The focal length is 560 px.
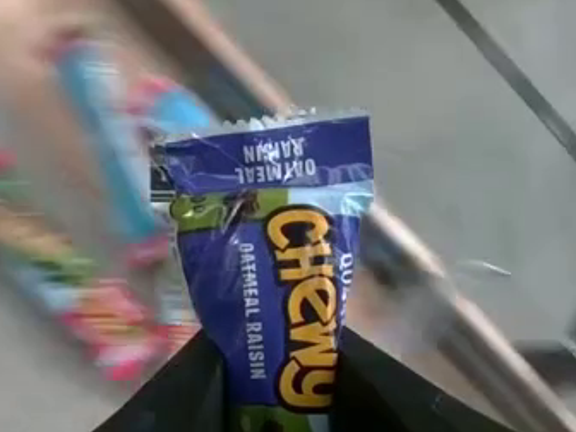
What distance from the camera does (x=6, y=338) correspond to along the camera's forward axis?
261 mm

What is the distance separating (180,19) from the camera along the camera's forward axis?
33.7cm

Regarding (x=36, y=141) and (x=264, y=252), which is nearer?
(x=264, y=252)

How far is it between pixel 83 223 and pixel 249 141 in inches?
8.81

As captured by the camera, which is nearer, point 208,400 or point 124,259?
point 208,400

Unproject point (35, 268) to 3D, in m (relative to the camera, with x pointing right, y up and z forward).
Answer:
(-0.133, -0.027, 0.275)

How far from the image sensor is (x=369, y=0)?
1.411 ft

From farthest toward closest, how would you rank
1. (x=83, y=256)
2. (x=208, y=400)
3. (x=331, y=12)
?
(x=331, y=12), (x=83, y=256), (x=208, y=400)

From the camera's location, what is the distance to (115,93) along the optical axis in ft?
1.042

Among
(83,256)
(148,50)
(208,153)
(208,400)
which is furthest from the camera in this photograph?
(148,50)

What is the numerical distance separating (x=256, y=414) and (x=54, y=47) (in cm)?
28.8

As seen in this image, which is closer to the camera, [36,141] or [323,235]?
[323,235]

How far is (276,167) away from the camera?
9.3cm

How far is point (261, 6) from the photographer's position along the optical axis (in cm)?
37.6

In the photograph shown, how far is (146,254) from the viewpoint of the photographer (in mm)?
301

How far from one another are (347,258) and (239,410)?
3.0 cm

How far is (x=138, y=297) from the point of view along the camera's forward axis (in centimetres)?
29.3

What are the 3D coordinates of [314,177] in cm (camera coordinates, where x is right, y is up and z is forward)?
(0.4, 0.6, 9.3)

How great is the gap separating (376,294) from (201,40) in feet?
0.628

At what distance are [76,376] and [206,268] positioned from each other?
0.717 ft

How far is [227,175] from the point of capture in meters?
0.092

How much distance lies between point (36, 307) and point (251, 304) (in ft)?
0.735

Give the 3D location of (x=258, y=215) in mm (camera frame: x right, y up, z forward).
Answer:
(-5, 0, 90)
